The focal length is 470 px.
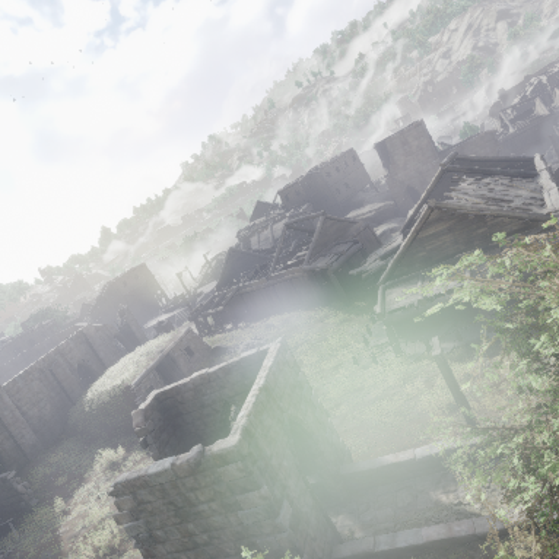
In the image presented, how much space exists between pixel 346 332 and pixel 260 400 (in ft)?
65.5

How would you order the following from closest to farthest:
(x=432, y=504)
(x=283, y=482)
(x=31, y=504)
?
(x=283, y=482), (x=432, y=504), (x=31, y=504)

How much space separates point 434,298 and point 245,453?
15953 millimetres

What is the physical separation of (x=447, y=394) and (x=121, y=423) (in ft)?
58.2

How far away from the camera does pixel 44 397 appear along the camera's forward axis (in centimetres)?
3000

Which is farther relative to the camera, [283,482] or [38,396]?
[38,396]

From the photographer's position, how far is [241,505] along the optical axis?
1099 centimetres

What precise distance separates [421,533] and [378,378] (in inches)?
493

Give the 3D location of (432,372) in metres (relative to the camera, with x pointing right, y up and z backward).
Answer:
(6.99, -4.41, -22.66)

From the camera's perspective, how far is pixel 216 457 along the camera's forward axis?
10.8m

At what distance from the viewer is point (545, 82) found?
86.2m

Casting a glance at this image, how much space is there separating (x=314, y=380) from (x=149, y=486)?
1601 centimetres

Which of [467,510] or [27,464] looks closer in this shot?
[467,510]

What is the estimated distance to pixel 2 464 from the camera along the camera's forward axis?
85.7ft

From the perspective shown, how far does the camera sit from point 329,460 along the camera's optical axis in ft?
49.0

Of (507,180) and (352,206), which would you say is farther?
(352,206)

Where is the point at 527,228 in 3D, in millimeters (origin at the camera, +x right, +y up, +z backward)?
(11493, 2337, -23691)

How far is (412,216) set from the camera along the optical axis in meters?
34.3

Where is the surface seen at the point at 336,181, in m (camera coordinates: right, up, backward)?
(7.78, 13.88, -69.03)

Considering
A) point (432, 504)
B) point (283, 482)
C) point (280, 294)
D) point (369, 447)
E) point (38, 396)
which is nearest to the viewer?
point (283, 482)

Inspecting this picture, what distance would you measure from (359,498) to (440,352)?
531cm

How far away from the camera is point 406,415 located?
65.1 feet

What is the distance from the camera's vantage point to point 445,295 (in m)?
23.9
